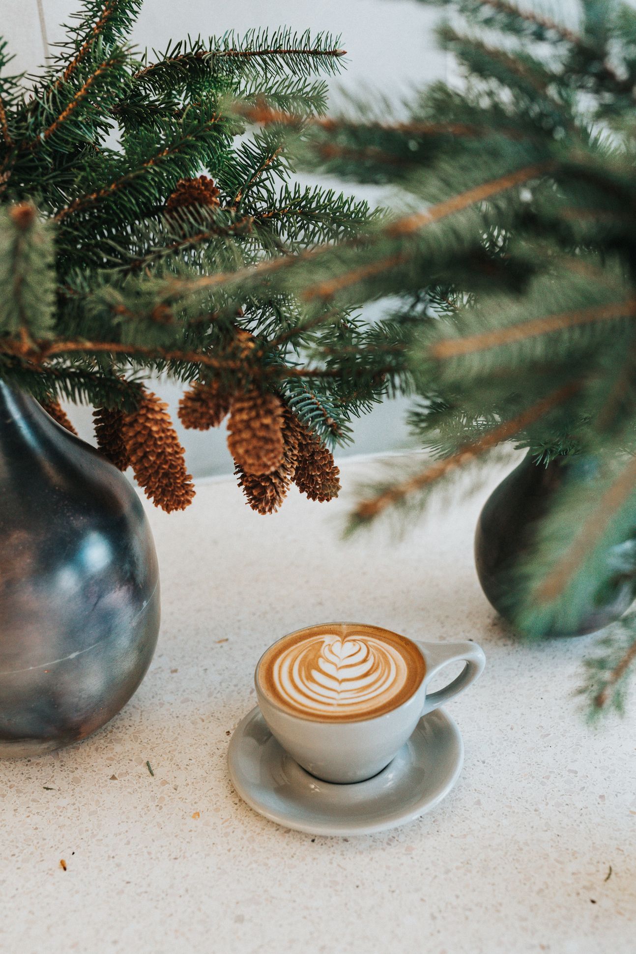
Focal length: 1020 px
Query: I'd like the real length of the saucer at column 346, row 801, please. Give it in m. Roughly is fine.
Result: around 0.14 metres
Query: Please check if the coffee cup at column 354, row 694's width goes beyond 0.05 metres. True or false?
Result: true
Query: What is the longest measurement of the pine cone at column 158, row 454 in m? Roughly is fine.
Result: around 0.07 metres
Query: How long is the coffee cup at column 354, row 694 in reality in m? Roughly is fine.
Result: around 0.14 metres
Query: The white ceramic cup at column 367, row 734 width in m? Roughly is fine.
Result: around 0.09 metres
